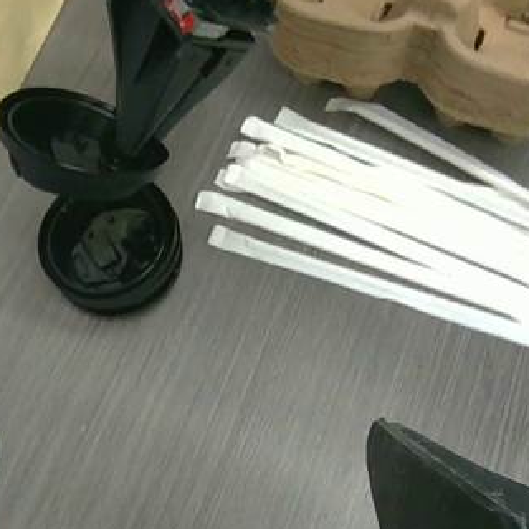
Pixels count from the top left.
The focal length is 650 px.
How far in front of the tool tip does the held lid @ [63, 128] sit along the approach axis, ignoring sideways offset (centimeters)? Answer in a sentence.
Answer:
To be level with the held lid @ [63, 128], the gripper must still advance 24.8 centimeters.
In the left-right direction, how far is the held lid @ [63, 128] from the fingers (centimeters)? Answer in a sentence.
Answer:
To line the gripper up with the held lid @ [63, 128], it needs to move 6.8 centimeters left.
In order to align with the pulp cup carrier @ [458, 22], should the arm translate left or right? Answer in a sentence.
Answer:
To line up with the pulp cup carrier @ [458, 22], the gripper must shift right.
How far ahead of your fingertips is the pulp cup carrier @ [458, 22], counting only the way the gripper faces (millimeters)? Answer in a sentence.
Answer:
The gripper's remaining advance to be level with the pulp cup carrier @ [458, 22] is 326 millimeters.
